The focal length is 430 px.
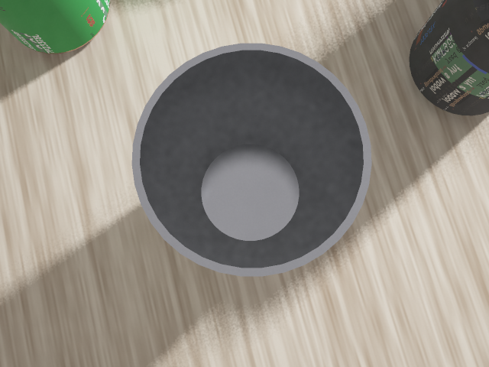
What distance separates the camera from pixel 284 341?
242 millimetres

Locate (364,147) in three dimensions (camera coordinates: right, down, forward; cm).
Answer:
(4.5, -1.3, 16.3)

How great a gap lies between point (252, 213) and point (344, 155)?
83 millimetres

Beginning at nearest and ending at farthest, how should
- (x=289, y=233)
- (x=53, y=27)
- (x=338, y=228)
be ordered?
(x=338, y=228) < (x=289, y=233) < (x=53, y=27)

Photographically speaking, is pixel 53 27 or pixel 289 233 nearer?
pixel 289 233

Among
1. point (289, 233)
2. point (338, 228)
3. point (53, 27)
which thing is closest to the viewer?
point (338, 228)

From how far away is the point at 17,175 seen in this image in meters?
0.26

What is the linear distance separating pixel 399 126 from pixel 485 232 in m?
0.08

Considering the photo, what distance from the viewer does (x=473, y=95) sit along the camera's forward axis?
23.0cm

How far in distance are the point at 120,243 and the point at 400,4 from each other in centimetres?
22.9

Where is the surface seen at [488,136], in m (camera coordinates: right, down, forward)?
(0.147, -0.028, 0.261)

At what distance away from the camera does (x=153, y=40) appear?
27.3cm

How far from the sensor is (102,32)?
0.28 m

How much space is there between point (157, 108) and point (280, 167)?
0.10 metres

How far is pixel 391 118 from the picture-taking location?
0.864ft

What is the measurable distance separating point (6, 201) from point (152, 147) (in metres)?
0.13

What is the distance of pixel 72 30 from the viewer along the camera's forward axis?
252 mm

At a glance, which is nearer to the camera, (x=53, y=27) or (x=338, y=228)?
(x=338, y=228)

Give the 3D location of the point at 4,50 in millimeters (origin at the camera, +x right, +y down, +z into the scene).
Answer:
(-151, -84, 273)

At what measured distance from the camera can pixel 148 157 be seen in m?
0.17

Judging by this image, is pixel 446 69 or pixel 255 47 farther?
pixel 446 69

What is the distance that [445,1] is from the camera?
220mm

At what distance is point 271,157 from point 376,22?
4.40 inches
